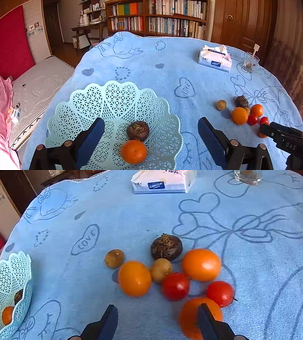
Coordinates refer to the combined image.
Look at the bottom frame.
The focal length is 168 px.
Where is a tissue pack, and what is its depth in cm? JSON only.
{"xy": [164, 178], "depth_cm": 29.9}
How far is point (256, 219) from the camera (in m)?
0.217
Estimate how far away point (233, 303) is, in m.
0.154
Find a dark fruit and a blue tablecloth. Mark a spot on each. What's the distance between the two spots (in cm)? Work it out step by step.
Dark fruit: at (166, 248), depth ≈ 19.8 cm
Blue tablecloth: at (281, 259), depth ≈ 16.5 cm
Offset across the image ≈ 14.3 cm
Depth offset = 19.8 - 16.5 = 3.3 cm
Total distance = sqrt(offset across the image^2 + depth offset^2) = sqrt(14.3^2 + 3.3^2) = 14.7 cm
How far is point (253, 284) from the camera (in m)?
0.159
